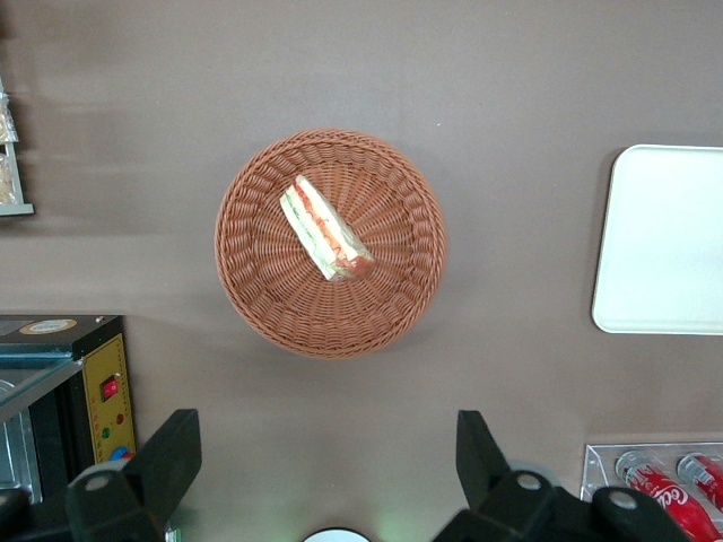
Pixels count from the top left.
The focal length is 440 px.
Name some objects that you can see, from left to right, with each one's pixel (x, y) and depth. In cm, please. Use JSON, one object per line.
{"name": "white rack", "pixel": [19, 207], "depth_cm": 55.9}
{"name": "brown wicker basket", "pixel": [264, 271], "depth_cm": 60.0}
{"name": "wrapped sandwich", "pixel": [329, 242], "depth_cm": 49.4}
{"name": "red coca-cola bottle", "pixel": [636, 469], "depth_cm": 66.1}
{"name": "white tray", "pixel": [661, 262], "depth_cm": 62.2}

